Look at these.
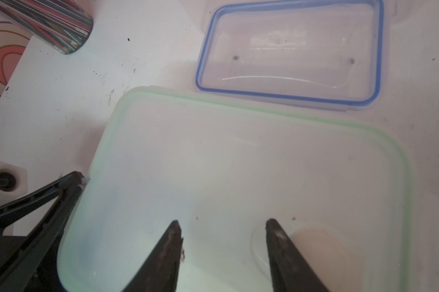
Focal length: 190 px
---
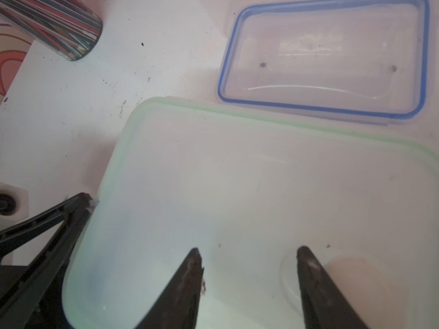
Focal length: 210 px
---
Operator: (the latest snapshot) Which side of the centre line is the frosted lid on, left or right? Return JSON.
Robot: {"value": "right"}
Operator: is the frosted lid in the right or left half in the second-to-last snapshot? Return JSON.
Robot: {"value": "right"}
